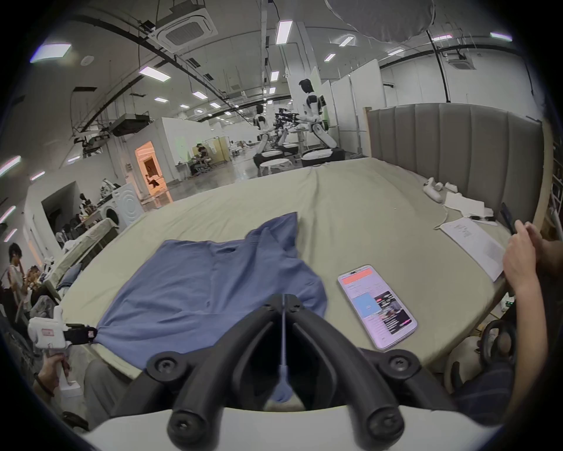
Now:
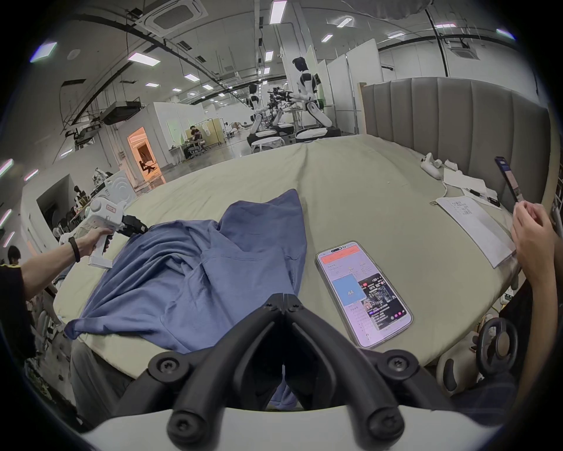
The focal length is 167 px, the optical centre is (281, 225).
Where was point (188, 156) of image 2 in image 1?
[194, 173]
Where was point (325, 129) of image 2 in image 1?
[329, 150]
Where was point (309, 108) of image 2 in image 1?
[315, 130]
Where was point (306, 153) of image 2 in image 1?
[317, 178]
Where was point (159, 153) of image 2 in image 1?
[166, 168]
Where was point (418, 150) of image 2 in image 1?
[421, 173]
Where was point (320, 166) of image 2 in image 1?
[331, 193]
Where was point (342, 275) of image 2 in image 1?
[360, 293]
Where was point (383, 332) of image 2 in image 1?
[394, 336]
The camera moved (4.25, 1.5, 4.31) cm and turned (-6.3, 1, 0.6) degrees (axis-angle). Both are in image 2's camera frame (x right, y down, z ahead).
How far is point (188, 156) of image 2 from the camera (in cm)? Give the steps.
Same point in image 1: (194, 173)
Lens distortion: too large to triangulate
Estimated depth ≈ 607.3 cm
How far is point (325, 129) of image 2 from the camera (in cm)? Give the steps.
Same point in image 1: (329, 150)
Lens distortion: too large to triangulate
Estimated depth ≈ 223.3 cm
